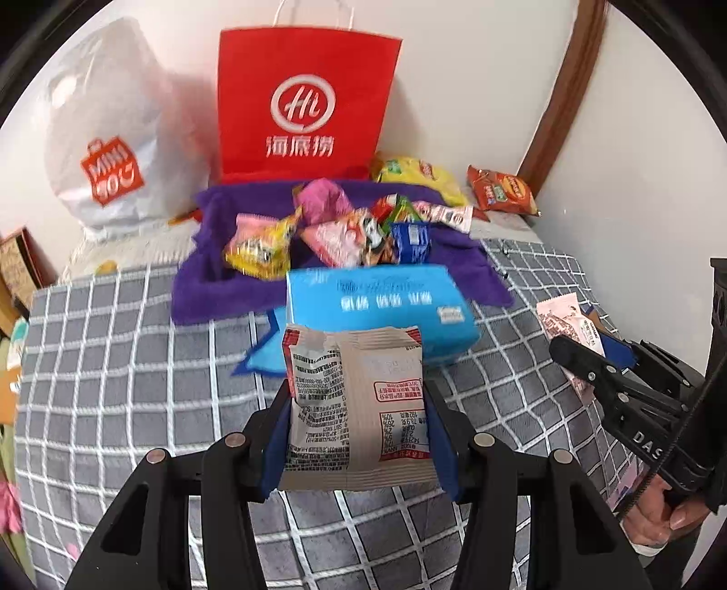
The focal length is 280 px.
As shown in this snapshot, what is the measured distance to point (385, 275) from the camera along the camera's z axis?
240mm

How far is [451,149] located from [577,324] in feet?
1.690

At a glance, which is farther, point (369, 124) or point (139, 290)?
point (369, 124)

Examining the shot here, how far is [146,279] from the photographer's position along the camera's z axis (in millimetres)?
249

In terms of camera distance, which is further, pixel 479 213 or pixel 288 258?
pixel 479 213

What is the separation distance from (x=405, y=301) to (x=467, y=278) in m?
0.123

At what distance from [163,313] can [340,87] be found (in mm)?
344

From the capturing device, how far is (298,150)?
13.35 inches

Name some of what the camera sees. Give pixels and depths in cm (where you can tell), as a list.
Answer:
- grey checked blanket (136,363): 19.9 cm
- white plastic bag (118,136)
- purple towel (218,254): 25.7 cm
- blue tissue pack (377,300): 22.1 cm
- red paper bag (305,100): 27.9 cm

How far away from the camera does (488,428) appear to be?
0.229 meters

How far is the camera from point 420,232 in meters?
0.323

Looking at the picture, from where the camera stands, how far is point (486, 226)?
46.2cm

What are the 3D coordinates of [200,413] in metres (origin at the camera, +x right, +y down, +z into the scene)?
(-0.131, 0.081, 0.193)

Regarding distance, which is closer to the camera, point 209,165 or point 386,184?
point 209,165

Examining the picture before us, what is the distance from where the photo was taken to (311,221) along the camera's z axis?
28.2 cm

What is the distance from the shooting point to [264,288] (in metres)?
0.243

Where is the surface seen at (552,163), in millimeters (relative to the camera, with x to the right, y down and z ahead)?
(493, -388, 507)

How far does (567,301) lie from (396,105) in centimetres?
45.4
